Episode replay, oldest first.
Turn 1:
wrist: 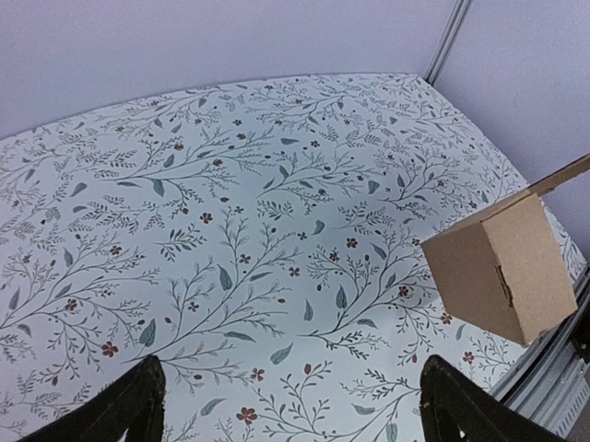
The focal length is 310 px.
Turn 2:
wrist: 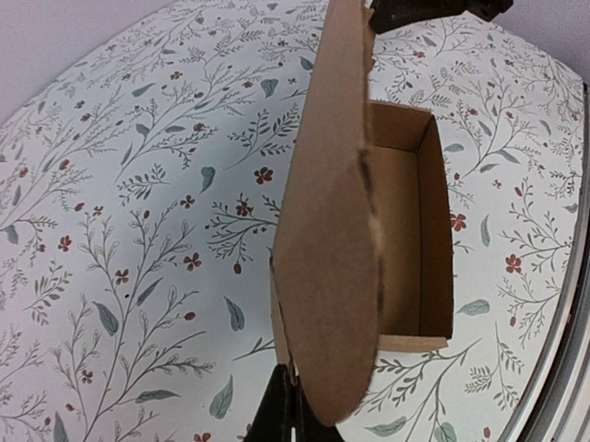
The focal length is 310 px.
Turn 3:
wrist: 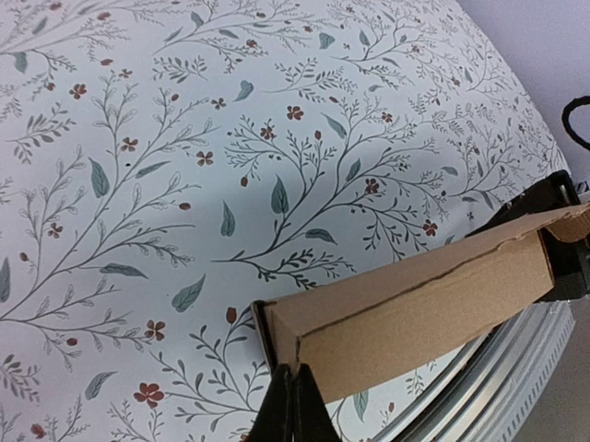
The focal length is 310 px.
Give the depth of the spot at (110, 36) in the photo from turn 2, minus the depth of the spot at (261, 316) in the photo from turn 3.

21.4cm.

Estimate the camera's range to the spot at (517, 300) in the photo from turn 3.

14.3cm.

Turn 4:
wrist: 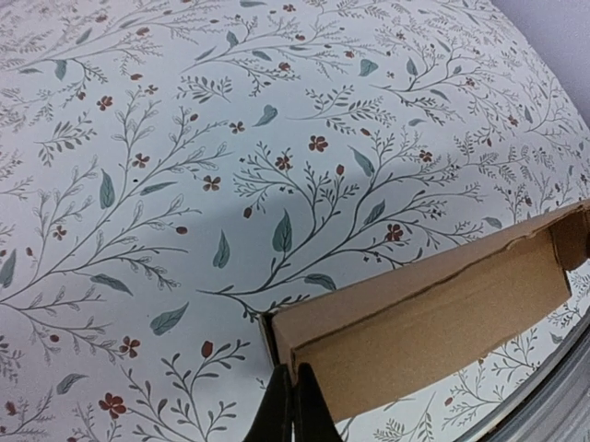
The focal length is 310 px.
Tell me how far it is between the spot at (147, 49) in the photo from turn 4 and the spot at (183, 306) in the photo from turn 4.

25.5cm.

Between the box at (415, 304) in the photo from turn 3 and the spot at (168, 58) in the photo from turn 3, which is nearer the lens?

The box at (415, 304) in the photo from turn 3.

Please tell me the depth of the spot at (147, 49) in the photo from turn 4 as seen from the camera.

26.9cm.

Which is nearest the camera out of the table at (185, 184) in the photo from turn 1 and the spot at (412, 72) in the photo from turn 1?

The table at (185, 184) in the photo from turn 1.

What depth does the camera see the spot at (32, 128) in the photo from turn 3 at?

19.4cm.

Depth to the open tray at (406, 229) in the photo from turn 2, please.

23.1cm.

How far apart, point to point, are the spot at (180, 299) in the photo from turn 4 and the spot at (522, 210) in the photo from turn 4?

33.8cm.

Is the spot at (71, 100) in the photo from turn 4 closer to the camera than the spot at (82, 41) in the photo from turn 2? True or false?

True.

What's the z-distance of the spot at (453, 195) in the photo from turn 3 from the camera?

31.1cm.

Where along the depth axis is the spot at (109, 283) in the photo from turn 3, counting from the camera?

18.8cm.

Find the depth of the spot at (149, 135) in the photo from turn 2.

29.7cm.

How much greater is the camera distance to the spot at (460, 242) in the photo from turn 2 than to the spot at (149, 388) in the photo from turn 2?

4.6cm.

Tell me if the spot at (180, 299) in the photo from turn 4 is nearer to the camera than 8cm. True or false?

False.

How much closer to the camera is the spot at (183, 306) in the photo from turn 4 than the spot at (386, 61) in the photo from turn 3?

14.5cm.

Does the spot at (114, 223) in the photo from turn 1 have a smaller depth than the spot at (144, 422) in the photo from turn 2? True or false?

False.

